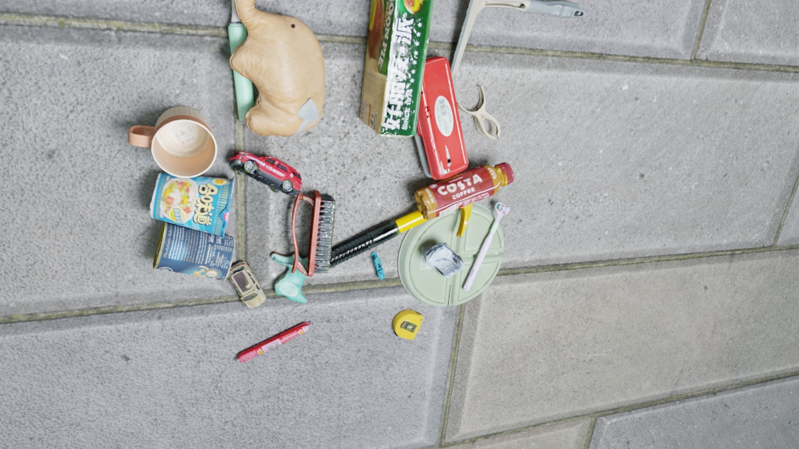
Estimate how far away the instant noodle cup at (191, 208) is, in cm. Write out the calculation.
Opposite edges: (152, 193), (230, 207)
Actual span: about 12.0 cm
Span in the image = sqrt((230 - 152)^2 + (207 - 193)^2) = 79 px
Focal length: about 570 px
Depth = focal length * actual span / span in the image = 570 * 12.0 / 79 = 86.6 cm
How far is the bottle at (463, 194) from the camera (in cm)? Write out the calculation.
Opposite edges: (417, 207), (512, 170)
Actual span: about 17.9 cm
Span in the image = sqrt((512 - 417)^2 + (207 - 170)^2) = 102 px
Depth = focal length * actual span / span in the image = 570 * 17.9 / 102 = 100.0 cm
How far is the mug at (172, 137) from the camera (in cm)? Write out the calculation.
Opposite edges: (128, 141), (215, 141)
Actual span: about 12.5 cm
Span in the image = 215 - 128 = 87 px
Depth = focal length * actual span / span in the image = 570 * 12.5 / 87 = 81.9 cm
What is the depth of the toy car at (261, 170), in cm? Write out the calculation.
Opposite edges: (231, 156), (300, 191)
Actual span: about 12.3 cm
Span in the image = sqrt((300 - 231)^2 + (191 - 156)^2) = 77 px
Depth = focal length * actual span / span in the image = 570 * 12.3 / 77 = 91.1 cm
